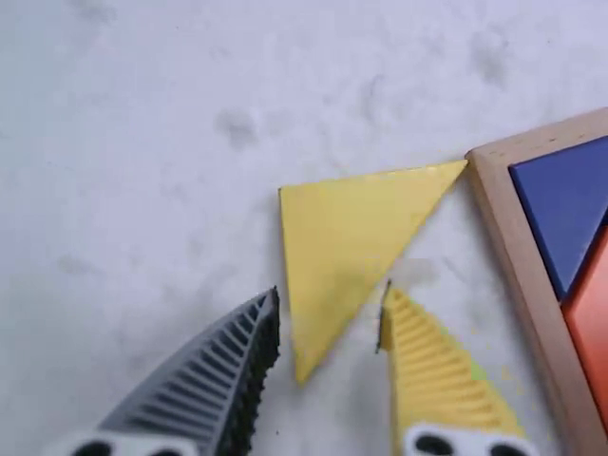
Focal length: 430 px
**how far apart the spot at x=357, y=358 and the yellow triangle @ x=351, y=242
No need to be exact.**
42 millimeters

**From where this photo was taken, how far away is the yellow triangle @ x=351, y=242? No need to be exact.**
154 millimeters

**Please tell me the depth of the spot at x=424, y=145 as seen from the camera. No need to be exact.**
164 millimeters

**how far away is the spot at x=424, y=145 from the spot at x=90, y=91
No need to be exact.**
138 millimeters

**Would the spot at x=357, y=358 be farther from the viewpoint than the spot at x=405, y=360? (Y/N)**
Y

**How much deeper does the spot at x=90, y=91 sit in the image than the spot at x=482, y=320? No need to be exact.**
27 millimeters

